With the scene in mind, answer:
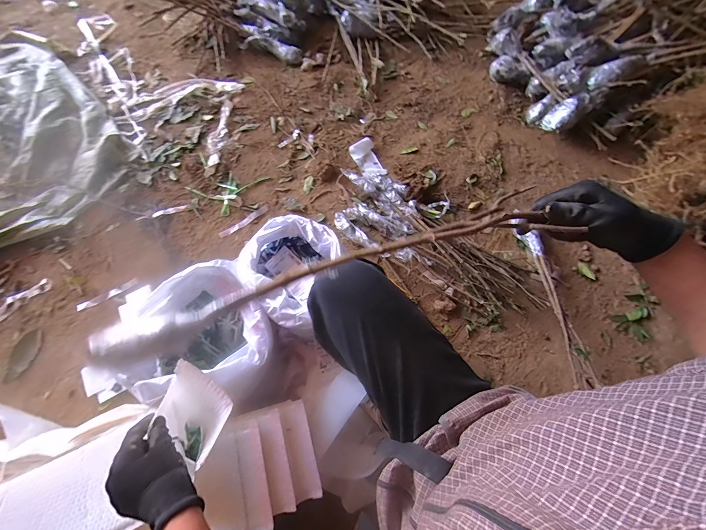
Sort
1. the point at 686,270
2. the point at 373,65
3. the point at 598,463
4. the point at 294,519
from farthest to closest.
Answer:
the point at 373,65 > the point at 294,519 > the point at 686,270 > the point at 598,463

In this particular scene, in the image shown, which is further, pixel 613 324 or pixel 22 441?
pixel 613 324

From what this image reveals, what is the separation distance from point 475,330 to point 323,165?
2.352 ft

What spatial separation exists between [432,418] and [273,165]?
3.017ft

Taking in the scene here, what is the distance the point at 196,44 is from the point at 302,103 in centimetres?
50.1

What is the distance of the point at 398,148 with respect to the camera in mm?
1076

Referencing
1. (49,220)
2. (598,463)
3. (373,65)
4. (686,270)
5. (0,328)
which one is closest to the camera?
(598,463)

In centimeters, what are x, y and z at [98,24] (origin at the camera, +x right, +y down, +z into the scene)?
(-103.9, -97.9, 120.8)

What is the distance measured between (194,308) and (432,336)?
57.2 centimetres

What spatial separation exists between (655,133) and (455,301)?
39.14 inches

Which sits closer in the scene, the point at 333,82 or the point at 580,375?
the point at 580,375

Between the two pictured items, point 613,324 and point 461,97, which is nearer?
point 613,324

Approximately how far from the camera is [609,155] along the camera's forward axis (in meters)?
1.02

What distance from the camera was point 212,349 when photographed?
70.0 centimetres

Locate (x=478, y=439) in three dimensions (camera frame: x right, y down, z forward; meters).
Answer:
(0.163, 0.227, 0.385)

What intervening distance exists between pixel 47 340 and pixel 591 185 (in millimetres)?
1267

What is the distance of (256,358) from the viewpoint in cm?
60.4

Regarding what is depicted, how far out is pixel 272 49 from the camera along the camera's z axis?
45.26 inches

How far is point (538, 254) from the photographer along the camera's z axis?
0.90m

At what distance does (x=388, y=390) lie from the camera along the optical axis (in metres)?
0.48

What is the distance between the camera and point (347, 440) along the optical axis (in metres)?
0.71

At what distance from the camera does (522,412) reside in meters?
0.38

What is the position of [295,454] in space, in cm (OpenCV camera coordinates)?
(-11.7, 38.7, 60.4)
